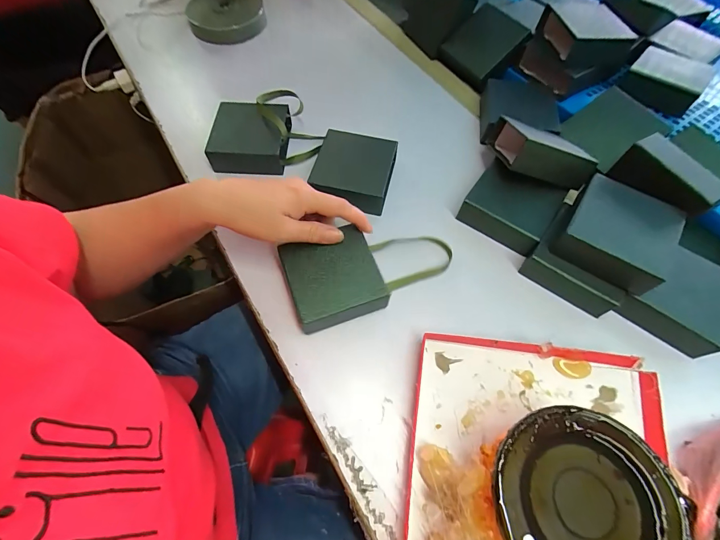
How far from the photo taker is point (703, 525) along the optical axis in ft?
0.875

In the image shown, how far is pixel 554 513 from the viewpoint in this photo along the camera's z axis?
229 mm

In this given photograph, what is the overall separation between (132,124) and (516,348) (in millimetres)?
1005

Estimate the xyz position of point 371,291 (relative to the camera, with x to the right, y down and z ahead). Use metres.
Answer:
(0.011, 0.021, 0.345)

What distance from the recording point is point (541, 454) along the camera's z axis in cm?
24.2

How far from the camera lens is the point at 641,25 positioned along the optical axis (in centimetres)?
54.0

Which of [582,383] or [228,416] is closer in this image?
[582,383]

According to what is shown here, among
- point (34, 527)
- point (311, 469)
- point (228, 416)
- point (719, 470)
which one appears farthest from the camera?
point (311, 469)

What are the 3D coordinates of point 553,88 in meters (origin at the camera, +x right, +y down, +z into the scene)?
(0.275, -0.257, 0.495)

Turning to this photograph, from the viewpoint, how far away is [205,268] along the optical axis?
3.649 feet

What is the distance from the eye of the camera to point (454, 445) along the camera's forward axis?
1.006ft

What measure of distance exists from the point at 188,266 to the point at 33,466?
103.4 cm

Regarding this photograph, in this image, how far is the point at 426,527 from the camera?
11.03 inches

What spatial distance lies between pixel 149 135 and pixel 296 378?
858 millimetres

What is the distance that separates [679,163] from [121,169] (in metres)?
1.100

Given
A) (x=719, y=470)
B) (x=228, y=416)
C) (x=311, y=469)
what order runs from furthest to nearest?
(x=311, y=469) > (x=228, y=416) > (x=719, y=470)

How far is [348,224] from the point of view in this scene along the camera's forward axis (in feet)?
1.214

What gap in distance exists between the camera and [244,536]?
387 mm

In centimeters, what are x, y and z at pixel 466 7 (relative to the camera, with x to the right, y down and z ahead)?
(15.9, -39.2, 52.2)

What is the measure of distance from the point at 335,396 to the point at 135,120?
913 mm

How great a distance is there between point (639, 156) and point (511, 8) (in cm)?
41.1

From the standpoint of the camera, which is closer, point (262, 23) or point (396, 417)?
point (396, 417)

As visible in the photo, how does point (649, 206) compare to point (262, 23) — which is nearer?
point (649, 206)
